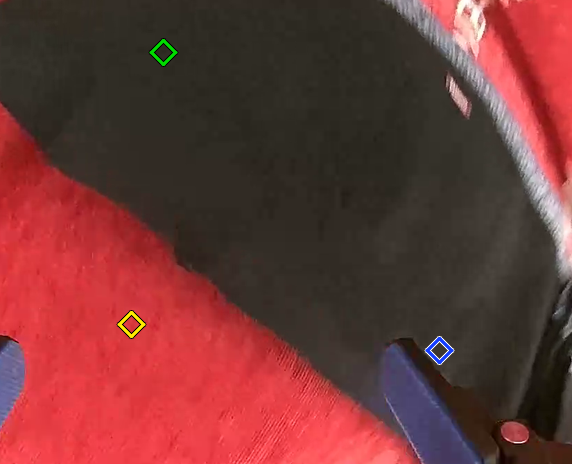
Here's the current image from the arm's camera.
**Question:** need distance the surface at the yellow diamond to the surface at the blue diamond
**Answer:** 18.0 cm

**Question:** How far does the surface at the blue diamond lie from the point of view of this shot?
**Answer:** Approximately 24.3 cm.

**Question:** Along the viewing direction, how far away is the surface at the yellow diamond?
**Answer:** It's about 16.1 cm away.

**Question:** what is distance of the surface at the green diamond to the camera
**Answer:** Roughly 15.7 cm from the viewpoint.

